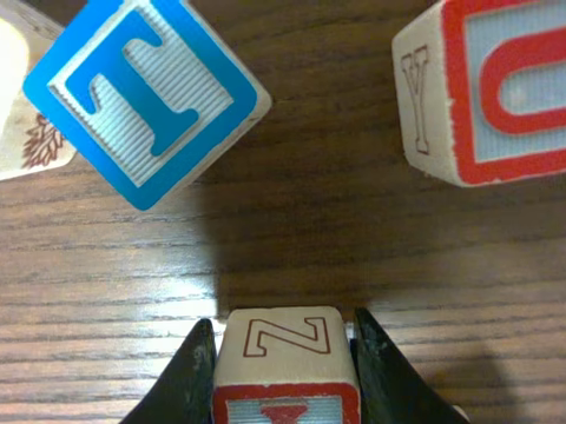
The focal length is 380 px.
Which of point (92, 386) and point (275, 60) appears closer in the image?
point (275, 60)

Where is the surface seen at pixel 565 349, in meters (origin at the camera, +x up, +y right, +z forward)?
(-0.037, 0.075, 0.103)

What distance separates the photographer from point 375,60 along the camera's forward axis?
8.7cm

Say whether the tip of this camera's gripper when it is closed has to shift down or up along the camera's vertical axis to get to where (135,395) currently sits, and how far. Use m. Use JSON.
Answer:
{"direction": "down", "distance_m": 0.020}

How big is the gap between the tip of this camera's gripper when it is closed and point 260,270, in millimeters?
20

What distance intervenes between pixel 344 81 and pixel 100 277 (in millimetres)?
81

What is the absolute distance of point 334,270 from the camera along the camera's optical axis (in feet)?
0.33

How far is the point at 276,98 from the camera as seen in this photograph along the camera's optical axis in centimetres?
9.0

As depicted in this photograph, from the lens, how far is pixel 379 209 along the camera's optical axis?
0.313ft

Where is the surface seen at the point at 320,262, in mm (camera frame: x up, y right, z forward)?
(-13, 9, 99)

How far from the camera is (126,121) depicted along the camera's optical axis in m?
0.06

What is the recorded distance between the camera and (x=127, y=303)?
0.342ft

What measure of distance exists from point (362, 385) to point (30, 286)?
0.09 meters

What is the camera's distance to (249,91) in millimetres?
60

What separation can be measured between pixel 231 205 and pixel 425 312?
0.191 ft

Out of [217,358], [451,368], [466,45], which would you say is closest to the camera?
[466,45]

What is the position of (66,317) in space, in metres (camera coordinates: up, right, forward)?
(-0.030, -0.061, 0.106)

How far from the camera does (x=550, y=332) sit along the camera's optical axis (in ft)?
0.34

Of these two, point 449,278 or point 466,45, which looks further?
point 449,278

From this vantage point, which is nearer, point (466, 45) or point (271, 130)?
point (466, 45)

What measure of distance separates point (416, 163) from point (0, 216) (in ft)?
0.35

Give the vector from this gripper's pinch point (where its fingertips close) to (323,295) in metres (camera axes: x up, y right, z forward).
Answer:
(0.013, 0.014, 0.006)

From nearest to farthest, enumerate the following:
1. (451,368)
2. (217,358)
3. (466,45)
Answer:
(466,45), (217,358), (451,368)

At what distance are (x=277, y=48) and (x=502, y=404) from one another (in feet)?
0.37

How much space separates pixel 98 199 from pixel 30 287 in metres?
0.03

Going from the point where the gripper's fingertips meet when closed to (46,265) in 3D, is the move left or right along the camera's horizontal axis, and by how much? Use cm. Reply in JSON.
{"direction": "left", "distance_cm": 6.2}

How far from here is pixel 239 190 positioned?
0.312 ft
